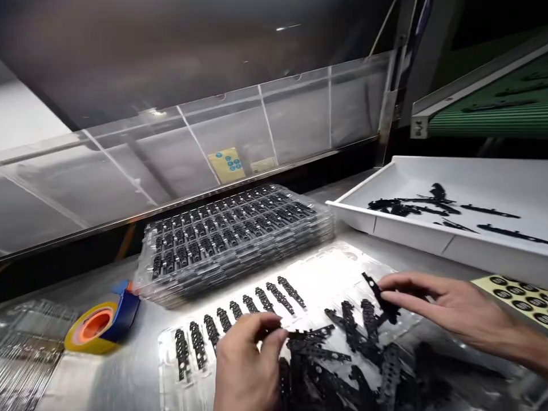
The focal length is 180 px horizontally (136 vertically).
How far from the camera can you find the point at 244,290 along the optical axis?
1.345ft

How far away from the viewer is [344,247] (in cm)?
47.5

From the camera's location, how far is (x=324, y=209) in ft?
1.517

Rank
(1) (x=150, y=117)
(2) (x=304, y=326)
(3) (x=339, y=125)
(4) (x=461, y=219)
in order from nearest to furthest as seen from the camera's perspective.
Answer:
(2) (x=304, y=326) → (1) (x=150, y=117) → (4) (x=461, y=219) → (3) (x=339, y=125)

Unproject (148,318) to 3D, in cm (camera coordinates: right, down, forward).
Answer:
(-29.1, 34.8, 37.1)

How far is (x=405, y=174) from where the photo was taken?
2.264 feet

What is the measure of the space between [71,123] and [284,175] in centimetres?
140.5

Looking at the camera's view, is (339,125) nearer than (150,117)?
No

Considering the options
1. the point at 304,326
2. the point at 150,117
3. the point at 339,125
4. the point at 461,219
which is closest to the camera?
the point at 304,326

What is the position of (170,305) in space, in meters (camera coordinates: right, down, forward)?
(-0.240, 0.308, 0.380)

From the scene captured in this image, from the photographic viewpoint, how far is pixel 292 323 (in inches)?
13.27

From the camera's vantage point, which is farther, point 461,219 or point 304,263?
point 461,219

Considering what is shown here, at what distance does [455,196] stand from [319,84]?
1.858ft

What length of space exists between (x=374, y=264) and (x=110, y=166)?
27.70 inches

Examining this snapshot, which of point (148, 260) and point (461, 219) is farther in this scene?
point (461, 219)

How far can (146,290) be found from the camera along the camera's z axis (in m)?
0.329

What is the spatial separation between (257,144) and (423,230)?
1.565 ft

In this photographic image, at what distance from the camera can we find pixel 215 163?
1.734 feet

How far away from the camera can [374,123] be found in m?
0.731

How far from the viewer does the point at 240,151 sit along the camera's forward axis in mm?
537

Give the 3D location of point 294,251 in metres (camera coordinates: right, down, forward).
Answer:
(0.050, 0.163, 0.489)

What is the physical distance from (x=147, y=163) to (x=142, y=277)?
1.245 feet

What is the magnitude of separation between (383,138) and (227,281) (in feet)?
2.777
